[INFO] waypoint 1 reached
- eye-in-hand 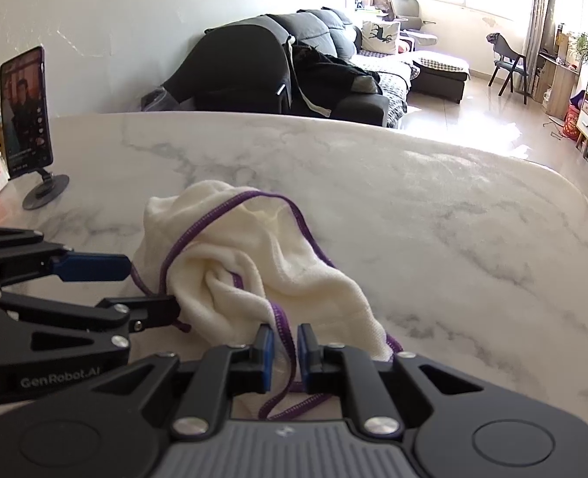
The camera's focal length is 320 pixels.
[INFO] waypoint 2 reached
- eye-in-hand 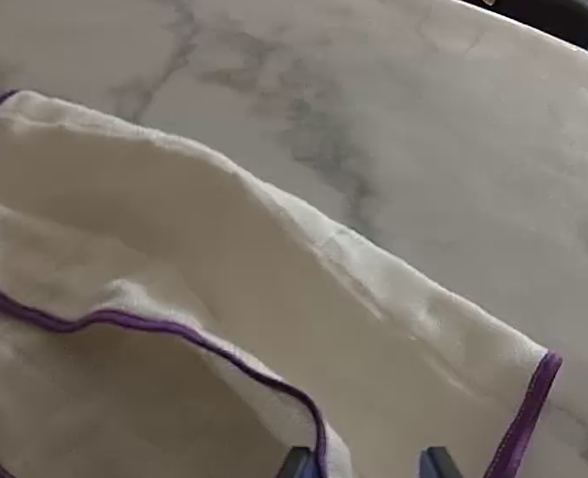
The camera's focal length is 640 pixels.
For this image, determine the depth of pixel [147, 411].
around 0.213 m
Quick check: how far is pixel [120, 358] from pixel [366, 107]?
around 0.204 m
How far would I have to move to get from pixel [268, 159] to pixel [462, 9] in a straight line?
around 0.248 m
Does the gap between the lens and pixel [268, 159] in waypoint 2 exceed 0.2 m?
yep
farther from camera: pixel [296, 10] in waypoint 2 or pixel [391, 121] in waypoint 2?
pixel [296, 10] in waypoint 2
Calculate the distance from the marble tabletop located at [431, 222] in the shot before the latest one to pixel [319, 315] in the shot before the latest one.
around 0.171 m
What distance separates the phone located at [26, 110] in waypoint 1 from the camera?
around 0.284 m
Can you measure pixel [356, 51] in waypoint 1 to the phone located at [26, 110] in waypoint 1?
around 2.793 m
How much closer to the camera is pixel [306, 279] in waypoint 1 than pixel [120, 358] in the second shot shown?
0.050 m
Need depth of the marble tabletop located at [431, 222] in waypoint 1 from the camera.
around 0.285 m
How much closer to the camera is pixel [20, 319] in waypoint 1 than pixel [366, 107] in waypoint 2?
0.264 m
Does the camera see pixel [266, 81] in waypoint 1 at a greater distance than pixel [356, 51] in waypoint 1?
nope
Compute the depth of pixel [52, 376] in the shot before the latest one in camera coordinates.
around 0.082 m
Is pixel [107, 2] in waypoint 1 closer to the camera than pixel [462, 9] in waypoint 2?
nope
